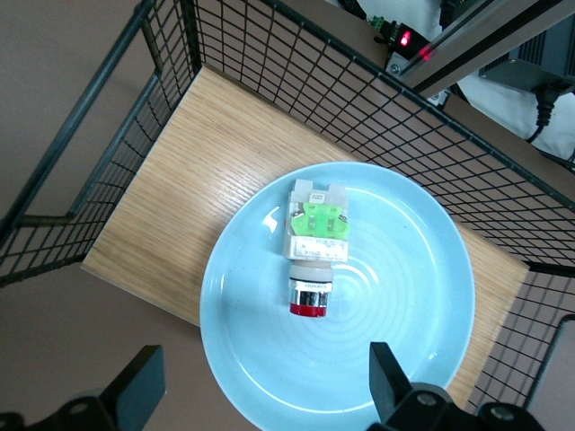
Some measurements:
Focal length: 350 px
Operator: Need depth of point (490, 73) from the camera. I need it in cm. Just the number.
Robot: 42.9
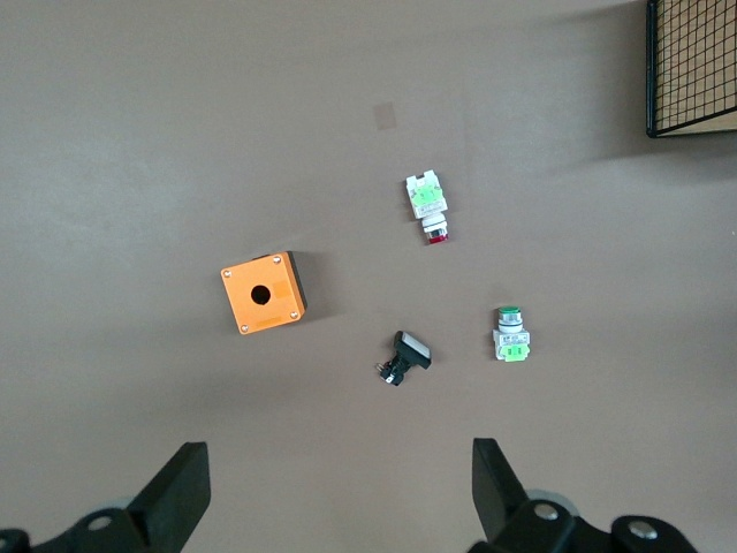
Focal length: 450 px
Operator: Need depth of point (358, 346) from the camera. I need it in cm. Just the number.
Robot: 56.7
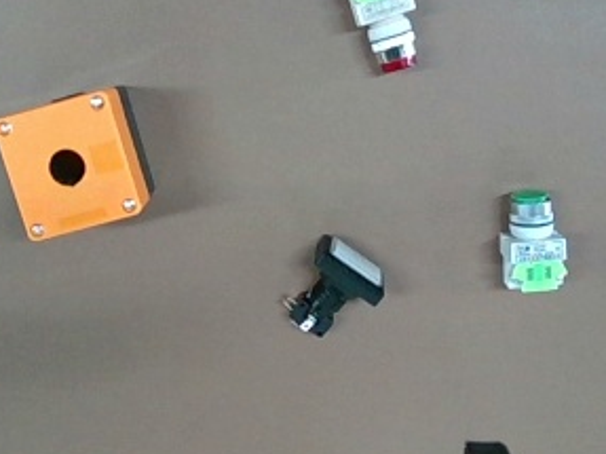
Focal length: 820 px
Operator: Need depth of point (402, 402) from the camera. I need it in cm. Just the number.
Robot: 59.3
